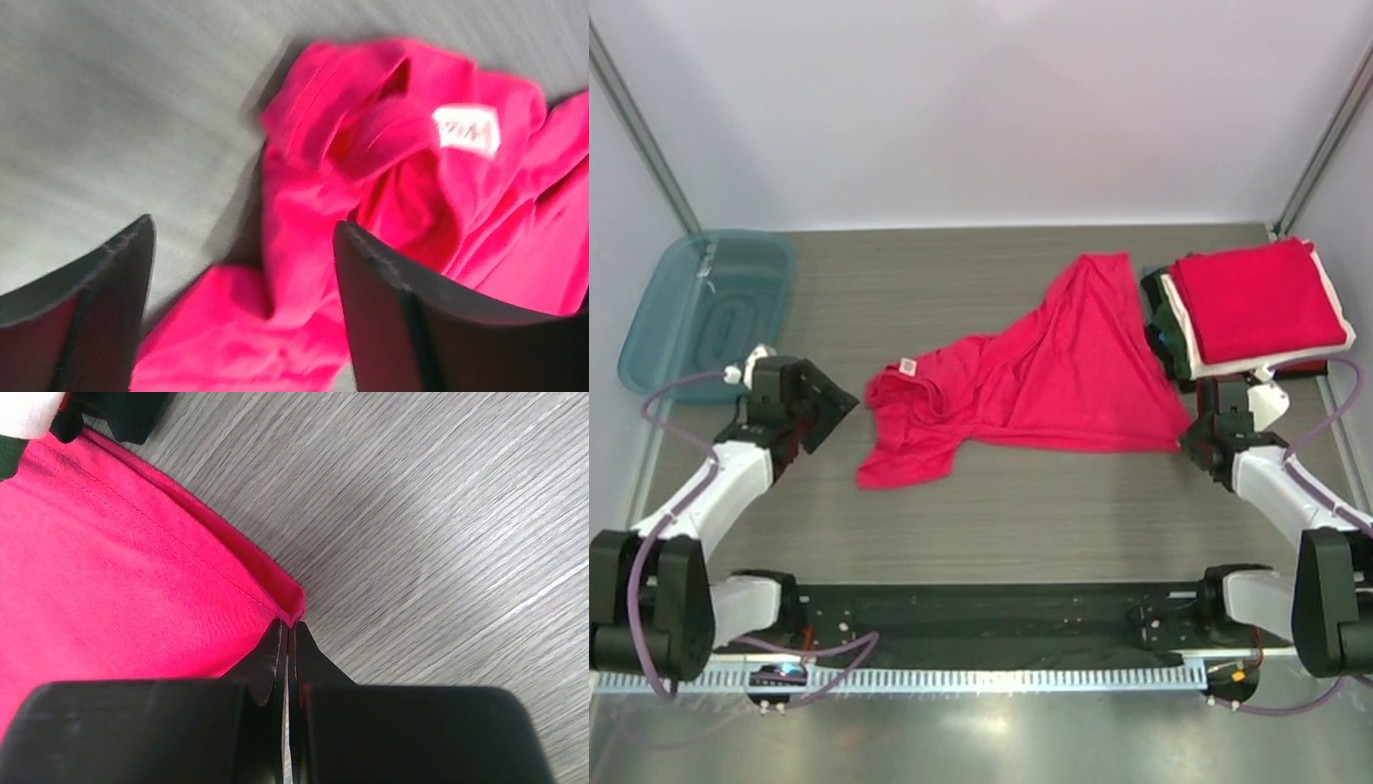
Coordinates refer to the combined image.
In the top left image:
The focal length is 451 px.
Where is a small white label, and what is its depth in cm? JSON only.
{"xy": [465, 130], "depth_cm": 22.0}
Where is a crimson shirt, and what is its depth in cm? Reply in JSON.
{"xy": [285, 240], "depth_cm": 21.3}
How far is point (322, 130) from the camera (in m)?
0.195
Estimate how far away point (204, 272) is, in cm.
22.0
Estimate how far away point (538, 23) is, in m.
0.327
